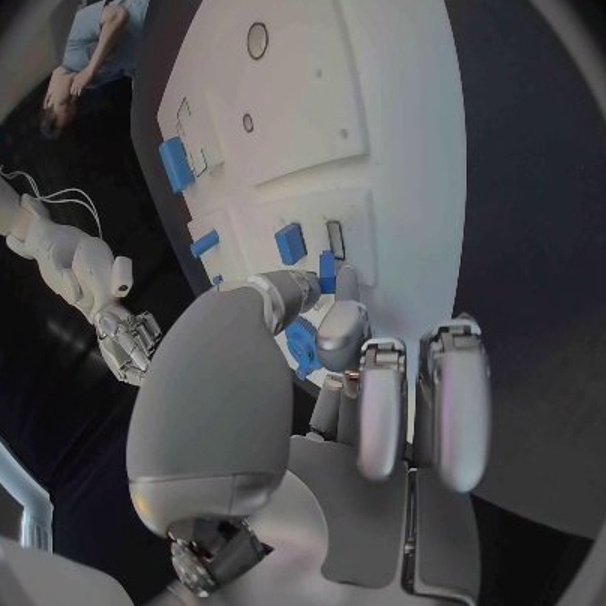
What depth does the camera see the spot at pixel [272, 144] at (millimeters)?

From where the picture was taken, the spot at pixel [272, 144] is about 133 millimeters away.

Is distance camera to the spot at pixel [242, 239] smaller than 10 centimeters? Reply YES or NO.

NO

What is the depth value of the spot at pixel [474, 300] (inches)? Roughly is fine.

The spot at pixel [474, 300] has a depth from the camera of 4 inches.

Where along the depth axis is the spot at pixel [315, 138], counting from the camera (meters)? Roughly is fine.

The z-distance from the camera to the spot at pixel [315, 138] is 0.11 meters.

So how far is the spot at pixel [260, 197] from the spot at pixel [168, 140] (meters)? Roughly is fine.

The spot at pixel [260, 197] and the spot at pixel [168, 140] sit about 0.17 meters from each other.

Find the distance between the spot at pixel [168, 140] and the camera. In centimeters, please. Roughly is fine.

Along the camera's viewing axis, the spot at pixel [168, 140] is 21 centimeters out.

